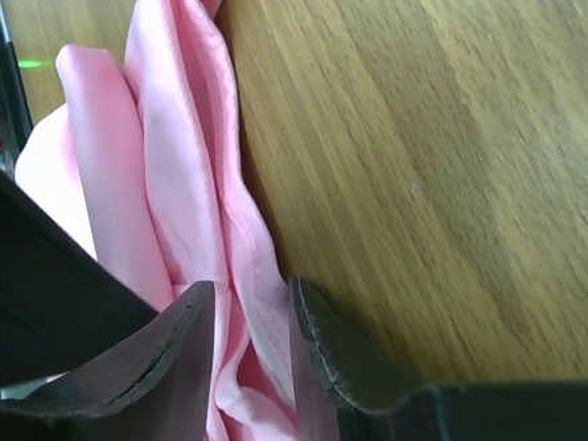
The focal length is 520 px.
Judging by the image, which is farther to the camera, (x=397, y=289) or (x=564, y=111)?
(x=397, y=289)

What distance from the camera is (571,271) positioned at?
85mm

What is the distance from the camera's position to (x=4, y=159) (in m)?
0.439

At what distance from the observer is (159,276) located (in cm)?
19.2

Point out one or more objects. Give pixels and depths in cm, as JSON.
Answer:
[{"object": "shirt", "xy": [188, 99], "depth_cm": 16.5}]

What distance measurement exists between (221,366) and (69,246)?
6.0 centimetres

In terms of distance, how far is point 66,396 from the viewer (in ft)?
0.224

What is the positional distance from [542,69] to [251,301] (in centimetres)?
10.2

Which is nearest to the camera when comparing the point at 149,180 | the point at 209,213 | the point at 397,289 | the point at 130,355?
the point at 130,355

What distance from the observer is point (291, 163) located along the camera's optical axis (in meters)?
0.138

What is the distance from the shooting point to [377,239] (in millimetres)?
117

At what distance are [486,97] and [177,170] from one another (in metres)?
0.111

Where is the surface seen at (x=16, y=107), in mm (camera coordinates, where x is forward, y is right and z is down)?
(403, -221, -90)

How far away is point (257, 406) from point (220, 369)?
16mm

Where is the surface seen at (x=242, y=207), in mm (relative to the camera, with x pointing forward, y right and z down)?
(158, -16, -4)

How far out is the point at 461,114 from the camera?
9.5cm

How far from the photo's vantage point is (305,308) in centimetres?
11.6

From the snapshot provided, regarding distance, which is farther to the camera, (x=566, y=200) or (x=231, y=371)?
(x=231, y=371)
